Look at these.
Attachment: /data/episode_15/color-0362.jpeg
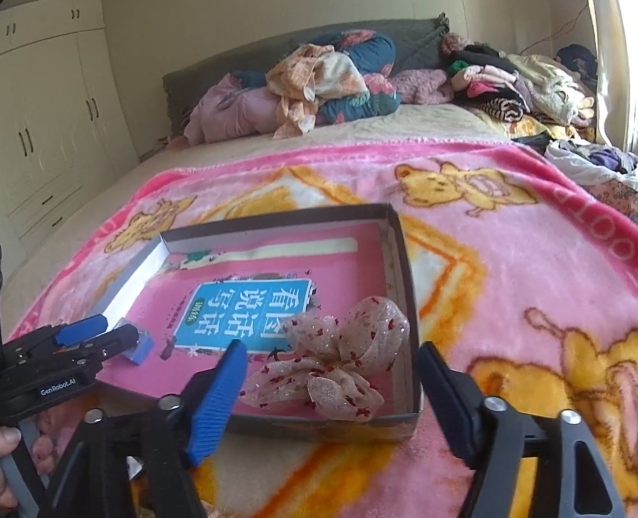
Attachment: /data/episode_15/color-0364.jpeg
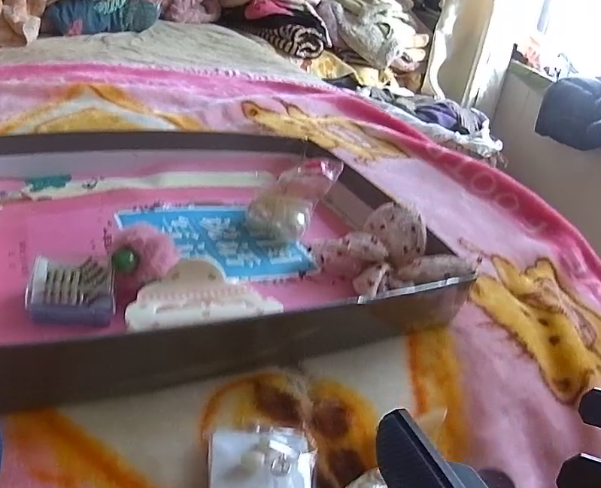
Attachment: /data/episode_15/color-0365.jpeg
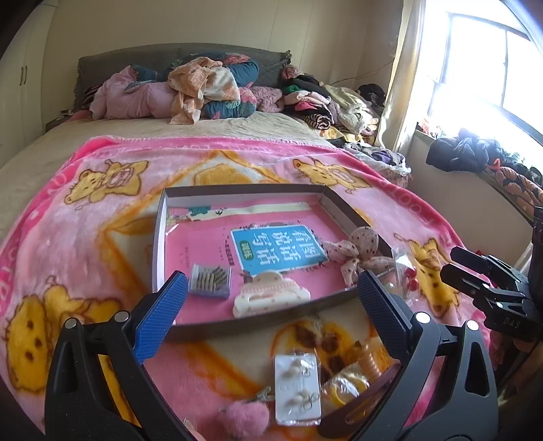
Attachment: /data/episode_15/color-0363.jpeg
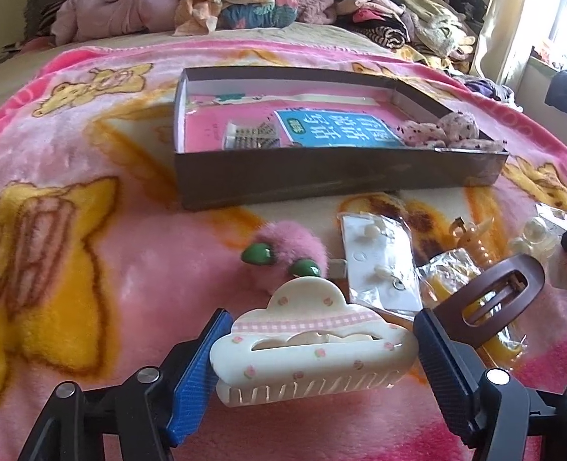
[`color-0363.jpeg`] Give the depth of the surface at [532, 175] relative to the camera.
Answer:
The camera is 12.6 in from the surface at [532, 175].
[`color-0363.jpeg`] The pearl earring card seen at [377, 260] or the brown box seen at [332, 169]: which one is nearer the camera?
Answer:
The pearl earring card is the nearer one.
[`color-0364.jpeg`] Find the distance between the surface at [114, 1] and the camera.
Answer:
The camera is 39.7 in from the surface at [114, 1].
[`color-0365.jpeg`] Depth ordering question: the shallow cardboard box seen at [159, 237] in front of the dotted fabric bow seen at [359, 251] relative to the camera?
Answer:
yes
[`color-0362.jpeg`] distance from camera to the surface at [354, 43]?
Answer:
Around 40.8 in.
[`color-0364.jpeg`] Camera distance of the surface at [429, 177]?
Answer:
22.7 in from the camera.
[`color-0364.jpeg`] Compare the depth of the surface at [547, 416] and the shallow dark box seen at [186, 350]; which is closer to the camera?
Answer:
The shallow dark box seen at [186, 350], it seems.
